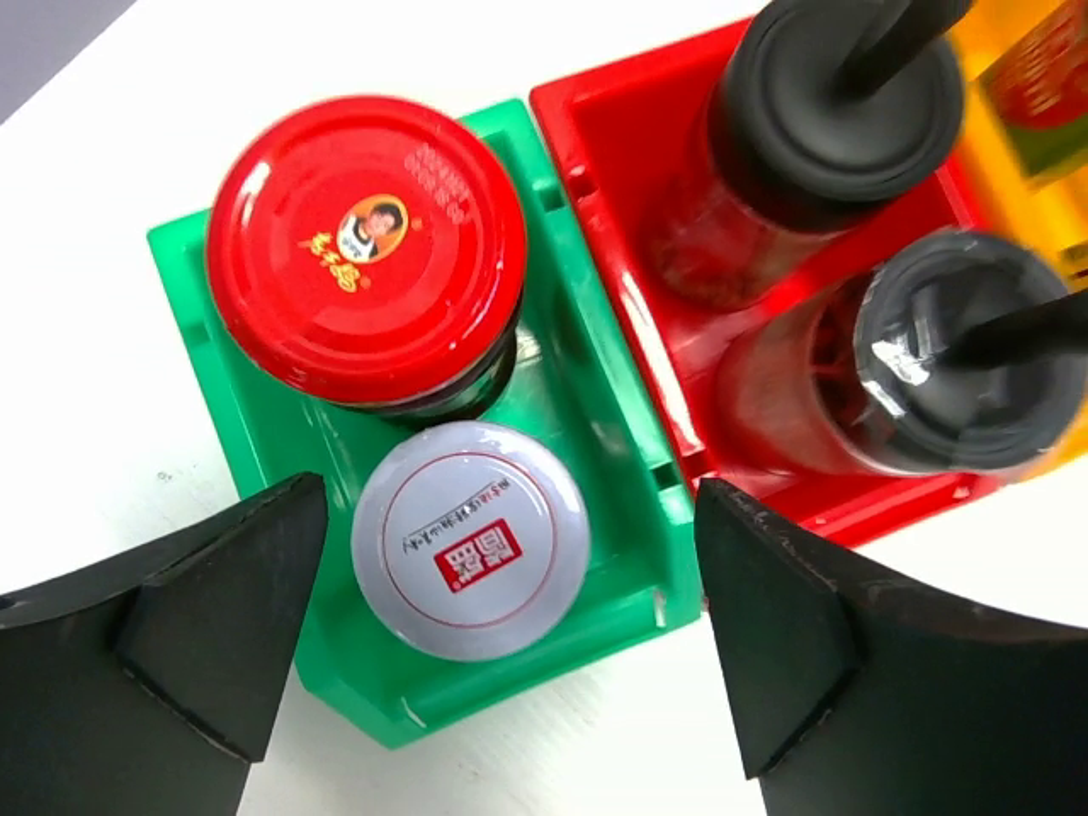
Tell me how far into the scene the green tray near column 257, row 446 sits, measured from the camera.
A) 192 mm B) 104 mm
A
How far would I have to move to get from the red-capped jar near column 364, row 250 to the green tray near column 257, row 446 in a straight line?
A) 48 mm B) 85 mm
B
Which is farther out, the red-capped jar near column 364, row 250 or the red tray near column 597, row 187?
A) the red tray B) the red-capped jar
A
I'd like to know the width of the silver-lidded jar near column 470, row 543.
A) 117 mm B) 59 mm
B
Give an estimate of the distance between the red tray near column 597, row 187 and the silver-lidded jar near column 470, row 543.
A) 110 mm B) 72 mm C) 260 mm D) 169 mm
A
